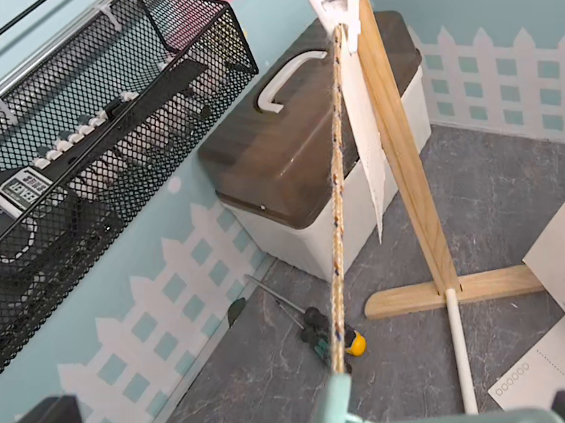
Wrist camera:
Comparing how far point (265, 302) and point (50, 334) are from the camera, the nearer is point (50, 334).
In camera coordinates, point (357, 215) has a depth of 68cm.
The camera sees point (178, 297) at a depth of 72cm.
From the lens, point (182, 249) is about 70cm away.
From point (261, 394) to point (451, 195) it is 37cm.
